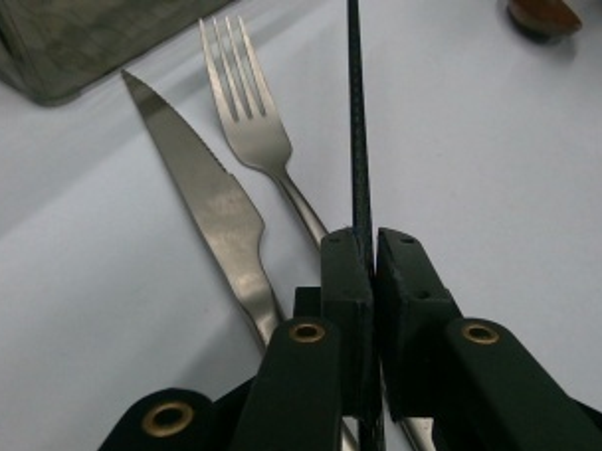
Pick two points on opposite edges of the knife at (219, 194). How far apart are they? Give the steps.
True span ≈ 1.9 cm
Edges: (190, 211), (237, 185)
Span in the image = √((237 − 190)² + (211 − 185)²) = 54 px
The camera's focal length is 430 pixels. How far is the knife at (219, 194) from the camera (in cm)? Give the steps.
Depth = focal length × true span ÷ span in the image = 430 × 1.9 ÷ 54 = 15.1 cm
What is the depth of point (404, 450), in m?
0.10
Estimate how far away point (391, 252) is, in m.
0.09
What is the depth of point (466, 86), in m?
0.22
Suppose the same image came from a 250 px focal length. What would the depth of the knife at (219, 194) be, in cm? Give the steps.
Depth = focal length × true span ÷ span in the image = 250 × 1.9 ÷ 54 = 8.8 cm
